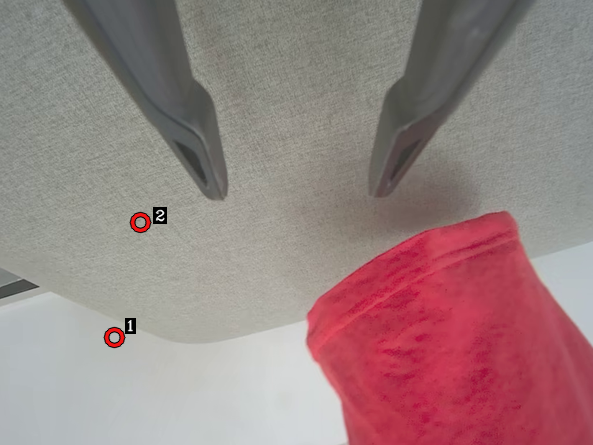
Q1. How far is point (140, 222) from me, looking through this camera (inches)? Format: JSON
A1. {"answer_in": 10.0}

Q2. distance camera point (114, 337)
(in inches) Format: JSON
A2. {"answer_in": 29.0}

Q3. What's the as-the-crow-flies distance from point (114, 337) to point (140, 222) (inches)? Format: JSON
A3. {"answer_in": 23.7}

